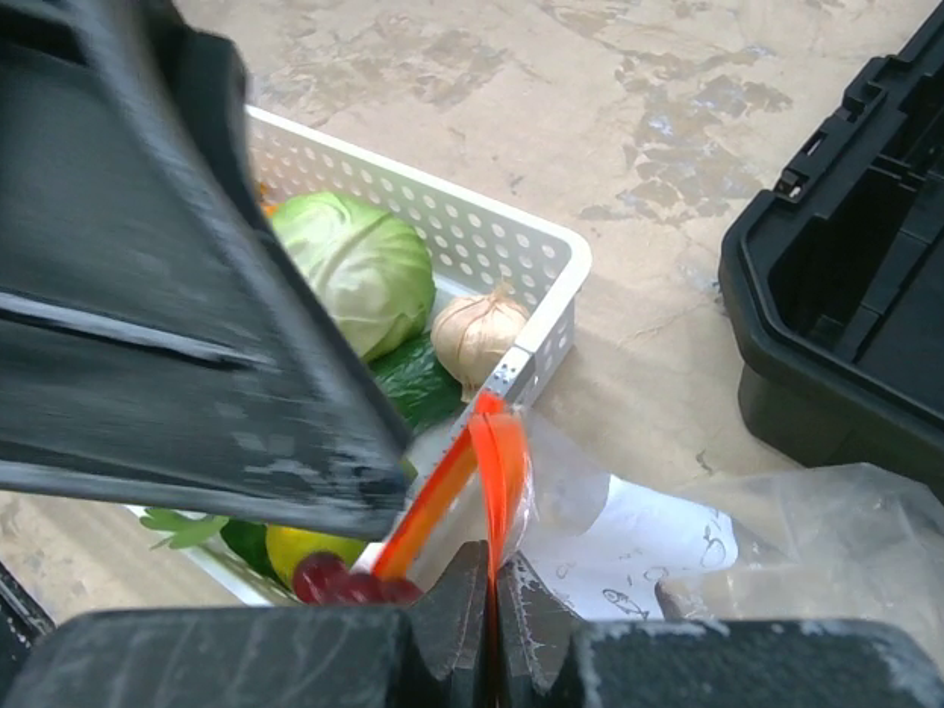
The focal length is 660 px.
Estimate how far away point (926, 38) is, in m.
0.307
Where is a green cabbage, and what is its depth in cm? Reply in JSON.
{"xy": [359, 253], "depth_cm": 31.3}
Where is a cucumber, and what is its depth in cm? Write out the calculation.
Position in the image: (421, 390)
Endpoints: (396, 350), (442, 421)
Span in pixels = sqrt((442 - 396)^2 + (421 - 350)^2) = 85 px
Actual span: about 4.4 cm
Depth = focal length * actual span / span in pixels = 660 * 4.4 / 85 = 34.2 cm
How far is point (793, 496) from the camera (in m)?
0.304
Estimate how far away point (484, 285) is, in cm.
38.7
